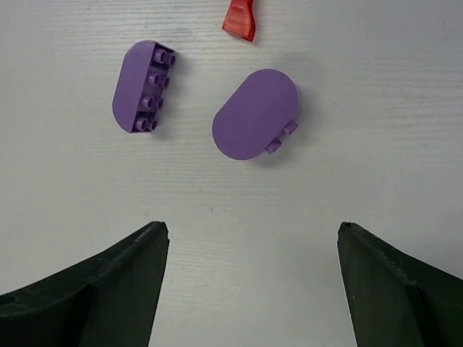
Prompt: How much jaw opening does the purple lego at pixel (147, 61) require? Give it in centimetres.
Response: 3

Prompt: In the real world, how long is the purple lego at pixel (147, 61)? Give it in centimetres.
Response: 6

